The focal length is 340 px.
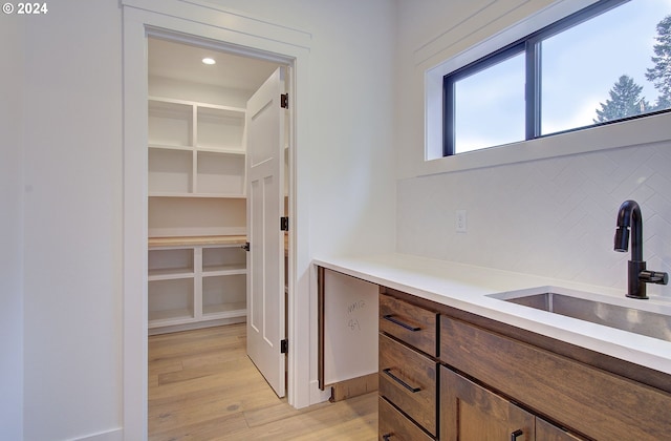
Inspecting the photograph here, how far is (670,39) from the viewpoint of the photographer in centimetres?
118

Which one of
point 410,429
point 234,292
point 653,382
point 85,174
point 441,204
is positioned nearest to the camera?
point 653,382

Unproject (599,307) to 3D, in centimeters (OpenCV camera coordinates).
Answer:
(90, 30, 115)

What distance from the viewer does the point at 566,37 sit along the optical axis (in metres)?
1.47

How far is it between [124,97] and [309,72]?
3.18 ft

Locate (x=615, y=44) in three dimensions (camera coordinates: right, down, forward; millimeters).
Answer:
(1098, -688, 1320)

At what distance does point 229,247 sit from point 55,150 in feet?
7.65

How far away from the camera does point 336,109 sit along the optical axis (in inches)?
81.7

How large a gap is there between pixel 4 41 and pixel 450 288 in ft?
6.12

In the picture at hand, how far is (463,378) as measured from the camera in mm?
1045

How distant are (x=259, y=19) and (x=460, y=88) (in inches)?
48.1

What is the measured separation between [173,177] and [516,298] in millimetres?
3348

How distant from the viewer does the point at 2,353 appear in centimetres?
123

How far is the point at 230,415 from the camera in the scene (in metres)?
1.90

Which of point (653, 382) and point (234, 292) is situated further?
point (234, 292)

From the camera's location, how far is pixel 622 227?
1.04 m

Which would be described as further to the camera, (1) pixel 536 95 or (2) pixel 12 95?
(1) pixel 536 95

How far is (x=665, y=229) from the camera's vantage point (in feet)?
3.63

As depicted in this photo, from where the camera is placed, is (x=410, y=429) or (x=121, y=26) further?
(x=121, y=26)

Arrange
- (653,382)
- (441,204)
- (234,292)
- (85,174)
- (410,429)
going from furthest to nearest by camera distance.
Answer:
(234,292) → (441,204) → (85,174) → (410,429) → (653,382)

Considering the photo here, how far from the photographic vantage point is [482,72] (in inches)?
74.4

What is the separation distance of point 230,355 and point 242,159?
81.9 inches

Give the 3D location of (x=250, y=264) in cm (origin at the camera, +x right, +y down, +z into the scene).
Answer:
(-65, 33, 258)
